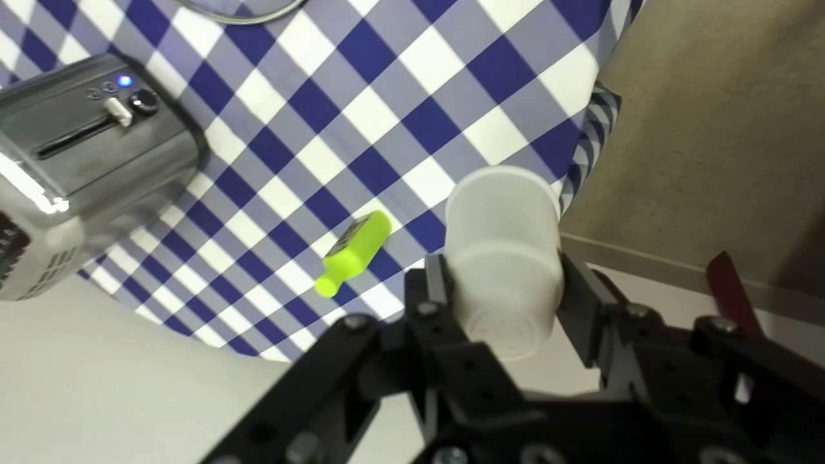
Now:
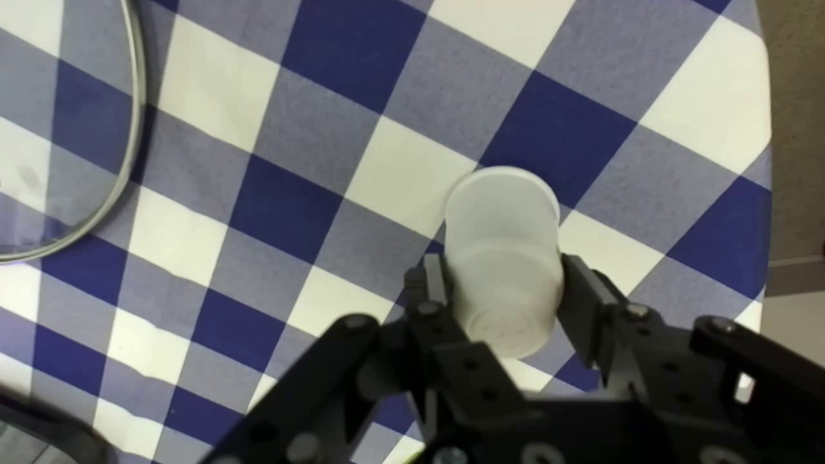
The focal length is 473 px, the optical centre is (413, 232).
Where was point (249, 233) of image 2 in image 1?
[346, 54]
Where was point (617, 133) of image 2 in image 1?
[530, 75]
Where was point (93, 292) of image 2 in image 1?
[248, 53]
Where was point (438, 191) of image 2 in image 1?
[445, 71]
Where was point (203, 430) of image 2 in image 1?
[269, 157]
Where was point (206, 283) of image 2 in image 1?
[312, 72]
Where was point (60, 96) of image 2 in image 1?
out of view
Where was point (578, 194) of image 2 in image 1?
[505, 97]
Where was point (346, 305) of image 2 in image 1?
[378, 112]
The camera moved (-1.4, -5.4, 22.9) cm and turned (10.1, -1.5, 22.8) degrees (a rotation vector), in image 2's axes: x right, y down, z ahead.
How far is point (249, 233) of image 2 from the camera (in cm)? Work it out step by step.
Same point in image 1: (346, 54)
Lens distortion: small
Without the rotation = (346, 54) rotated by (-10.1, 1.5, -22.8) degrees = (316, 178)
Parallax in x = 316 − 249 = 67 px
Pixels from centre = 316 − 413 = -97 px
Depth = (focal length × move right − pixels from centre × move ahead) ÷ parallax = (473 × (-1.4) − (-97) × 22.9) ÷ 67 = (-662.2 − (-2221.3)) ÷ 67 = 1559.1 ÷ 67 = 23.3 cm
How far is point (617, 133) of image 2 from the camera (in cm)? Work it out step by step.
Same point in image 1: (530, 75)
Lens distortion: small
Without the rotation = (530, 75) rotated by (-10.1, 1.5, -22.8) degrees = (486, 127)
Parallax in x = 486 − 617 = -131 px
Pixels from centre = 486 − 413 = 73 px
Depth = (focal length × move right − pixels from centre × move ahead) ÷ parallax = (473 × (-1.4) − 73 × 22.9) ÷ (-131) = (-662.2 − 1671.7) ÷ (-131) = -2333.9 ÷ (-131) = 17.8 cm
